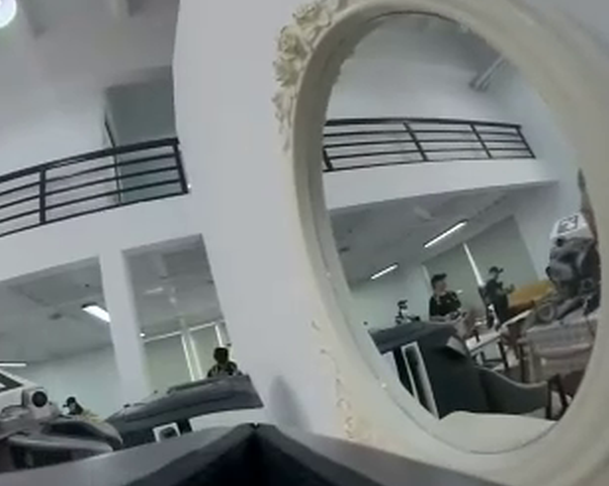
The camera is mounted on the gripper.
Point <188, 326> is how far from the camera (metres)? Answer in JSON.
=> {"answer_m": 4.96}
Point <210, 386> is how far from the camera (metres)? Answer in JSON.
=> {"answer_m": 0.92}
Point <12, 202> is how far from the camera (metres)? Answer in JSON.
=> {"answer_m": 2.45}
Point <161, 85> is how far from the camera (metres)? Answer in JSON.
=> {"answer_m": 4.07}
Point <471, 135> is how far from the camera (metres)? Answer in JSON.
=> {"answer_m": 4.74}
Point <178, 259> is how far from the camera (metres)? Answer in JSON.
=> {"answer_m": 3.31}
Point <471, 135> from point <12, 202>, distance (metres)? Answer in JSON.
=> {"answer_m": 6.60}
